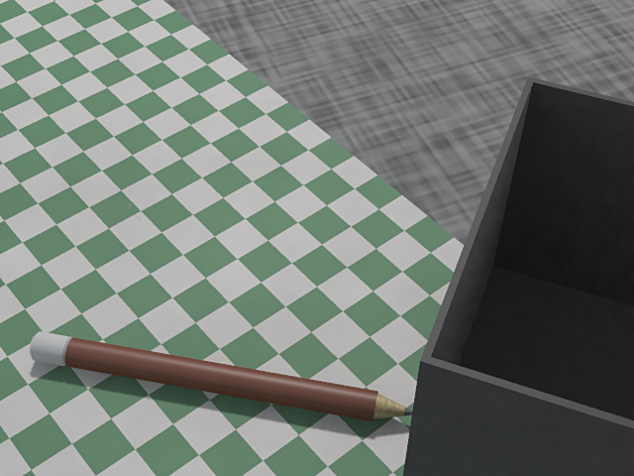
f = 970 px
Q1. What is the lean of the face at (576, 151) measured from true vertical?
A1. approximately 0°

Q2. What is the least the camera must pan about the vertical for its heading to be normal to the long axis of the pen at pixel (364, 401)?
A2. approximately 12°

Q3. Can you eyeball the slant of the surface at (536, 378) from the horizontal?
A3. approximately 0°

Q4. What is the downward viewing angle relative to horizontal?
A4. approximately 48°

